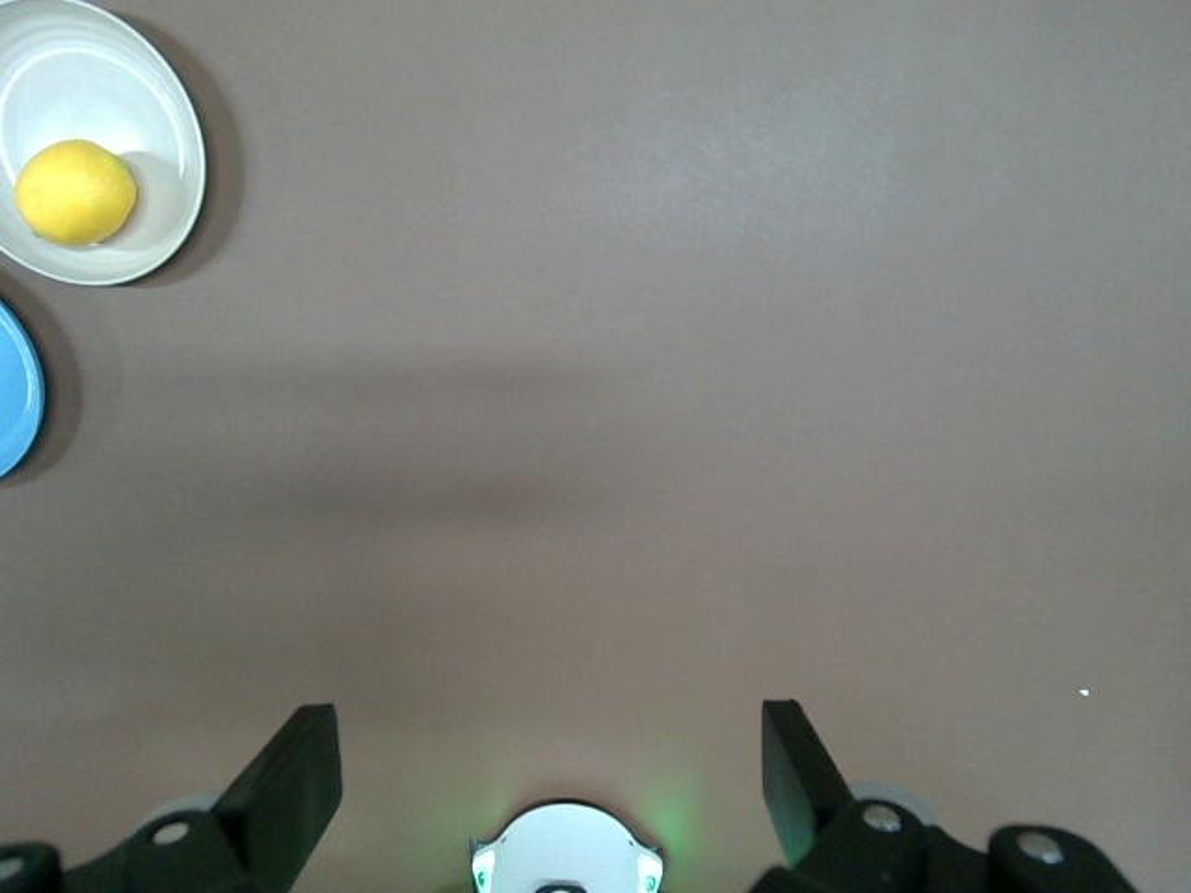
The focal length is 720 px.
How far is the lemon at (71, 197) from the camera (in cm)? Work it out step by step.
True size ≈ 8.2 cm
Edges: (36, 233), (115, 154)
Size in pixels = sqrt((115 - 36)^2 + (233 - 154)^2) = 112 px
Depth = focal length * true size / size in pixels = 720 * 8.2 / 112 = 52.7 cm
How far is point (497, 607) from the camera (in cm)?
65.6
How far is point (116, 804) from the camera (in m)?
0.727
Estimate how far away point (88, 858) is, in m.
0.745
